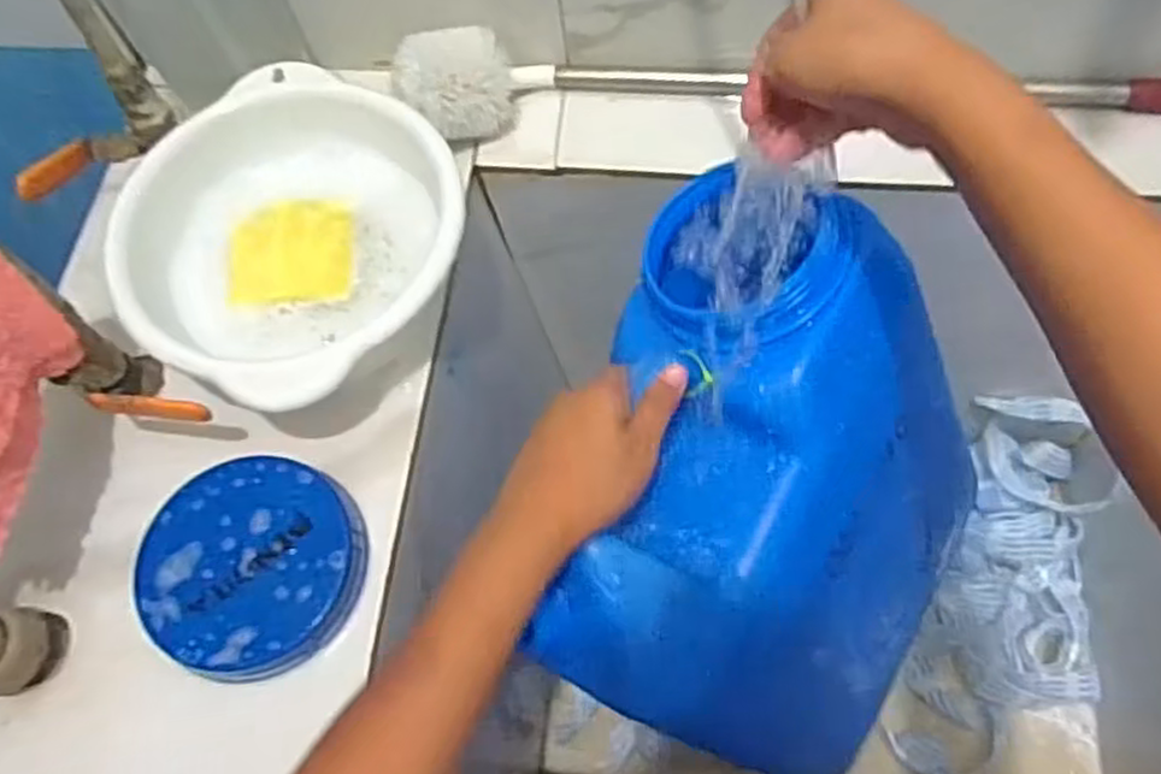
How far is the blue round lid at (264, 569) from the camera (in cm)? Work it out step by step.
Edge pixels: (133, 569), (367, 569)
Real size ≈ 13.1 cm
Size in the image = 367 - 133 = 234 px
Focal length ≈ 870 px
Depth = focal length * real size / size in the image = 870 * 13.1 / 234 = 48.7 cm
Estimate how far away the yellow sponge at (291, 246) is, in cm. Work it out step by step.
Edge pixels: (227, 254), (355, 254)
Real size ≈ 8.1 cm
Size in the image = 355 - 227 = 128 px
Depth = focal length * real size / size in the image = 870 * 8.1 / 128 = 55.1 cm
